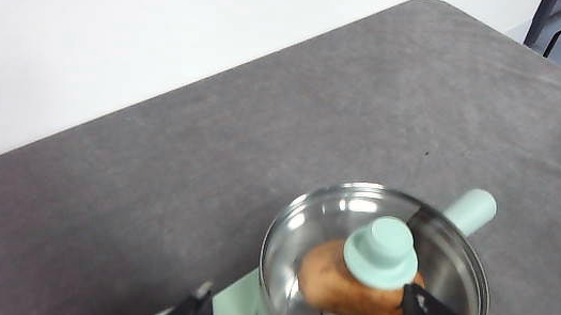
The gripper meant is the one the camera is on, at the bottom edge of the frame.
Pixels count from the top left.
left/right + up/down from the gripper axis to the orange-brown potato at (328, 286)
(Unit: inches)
right: 0.5 inches, down: 4.4 inches
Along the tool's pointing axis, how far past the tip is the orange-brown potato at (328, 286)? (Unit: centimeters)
18.5 centimeters
